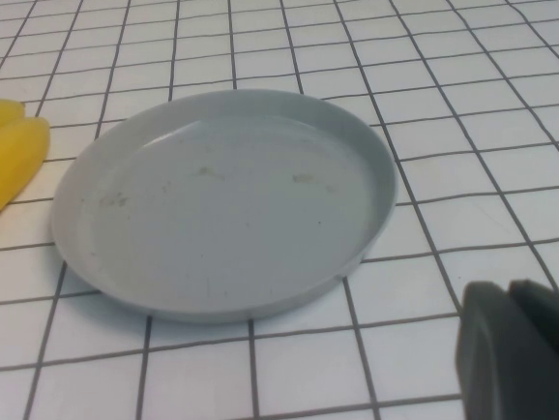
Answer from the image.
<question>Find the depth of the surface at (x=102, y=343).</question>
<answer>Close to 10.9 inches.</answer>
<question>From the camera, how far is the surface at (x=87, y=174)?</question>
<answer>The depth is 13.9 inches.</answer>
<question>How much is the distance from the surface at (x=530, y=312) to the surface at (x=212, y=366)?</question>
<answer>Around 7.4 inches.</answer>
